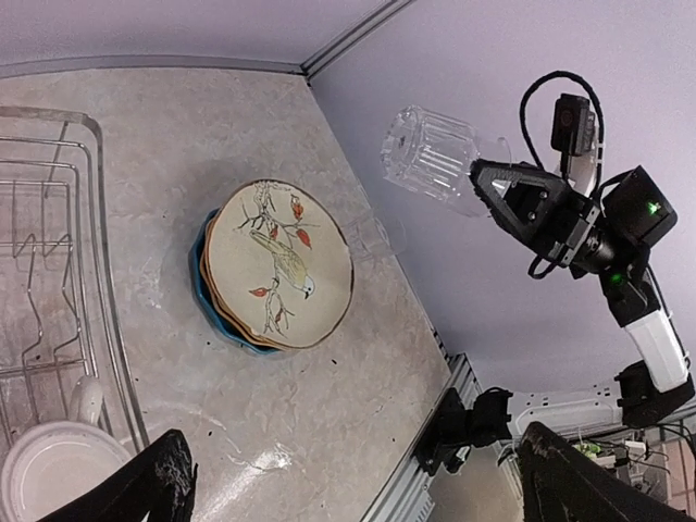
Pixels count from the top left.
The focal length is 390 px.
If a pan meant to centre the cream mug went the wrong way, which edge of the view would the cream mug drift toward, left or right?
left
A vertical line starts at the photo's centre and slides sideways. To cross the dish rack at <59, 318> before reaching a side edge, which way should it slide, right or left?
left
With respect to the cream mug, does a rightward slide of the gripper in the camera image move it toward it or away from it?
away from it
